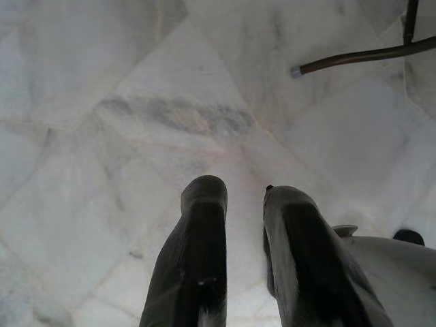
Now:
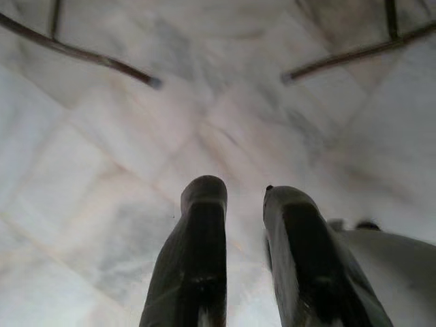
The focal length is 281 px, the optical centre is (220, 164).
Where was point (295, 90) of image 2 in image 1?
out of view
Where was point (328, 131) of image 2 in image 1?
out of view
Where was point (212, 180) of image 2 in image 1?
on the gripper
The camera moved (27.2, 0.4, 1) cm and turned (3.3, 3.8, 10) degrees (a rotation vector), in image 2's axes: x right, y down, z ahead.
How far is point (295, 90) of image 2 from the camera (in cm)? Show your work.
In image 1: out of view, so can't triangulate
Depth ≈ 69.9 cm
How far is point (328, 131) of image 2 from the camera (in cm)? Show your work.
In image 1: out of view, so can't triangulate
Depth ≈ 67.1 cm
